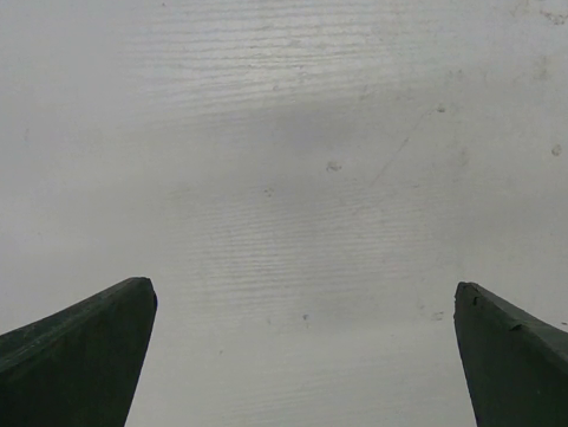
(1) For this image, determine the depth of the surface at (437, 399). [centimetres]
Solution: It's about 34.1 cm away.
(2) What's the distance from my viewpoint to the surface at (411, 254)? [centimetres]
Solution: Approximately 31.9 cm.
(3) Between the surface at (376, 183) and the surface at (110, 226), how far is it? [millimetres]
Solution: I'd say 164 mm.
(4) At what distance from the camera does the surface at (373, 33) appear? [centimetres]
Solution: The surface at (373, 33) sits about 29.1 cm away.
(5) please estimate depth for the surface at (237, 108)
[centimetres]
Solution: Around 30.2 cm.
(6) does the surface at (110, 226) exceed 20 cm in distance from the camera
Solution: yes
